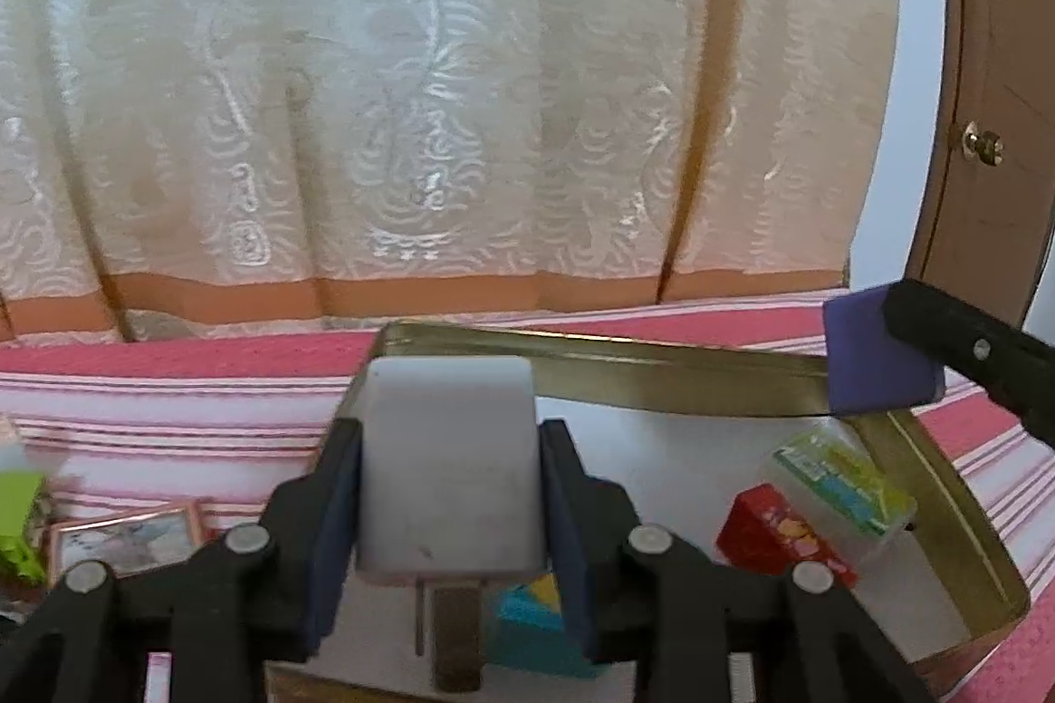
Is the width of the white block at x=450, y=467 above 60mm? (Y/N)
N
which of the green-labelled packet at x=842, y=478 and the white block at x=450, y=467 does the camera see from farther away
The farther one is the green-labelled packet.
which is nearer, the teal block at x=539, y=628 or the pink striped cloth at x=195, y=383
I'd say the teal block.
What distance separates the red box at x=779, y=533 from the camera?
17cm.
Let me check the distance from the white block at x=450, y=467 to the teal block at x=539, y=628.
Roughly 8cm.
